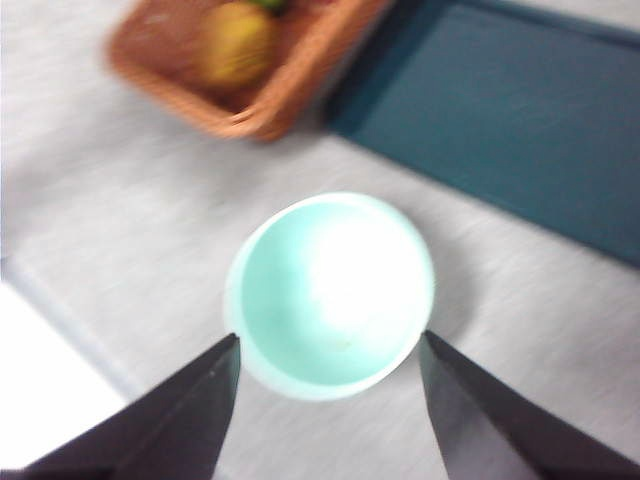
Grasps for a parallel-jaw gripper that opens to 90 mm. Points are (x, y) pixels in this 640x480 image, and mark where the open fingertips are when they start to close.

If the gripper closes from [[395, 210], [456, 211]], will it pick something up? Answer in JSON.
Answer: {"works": false, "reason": "finger_hits_object"}

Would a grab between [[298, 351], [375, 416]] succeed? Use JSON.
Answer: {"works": false, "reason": "slips"}

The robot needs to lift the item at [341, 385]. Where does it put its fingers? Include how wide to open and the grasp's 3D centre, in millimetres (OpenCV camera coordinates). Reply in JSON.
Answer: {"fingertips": [[225, 318], [316, 316]], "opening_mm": 66, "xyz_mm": [-38, 52, 298]}

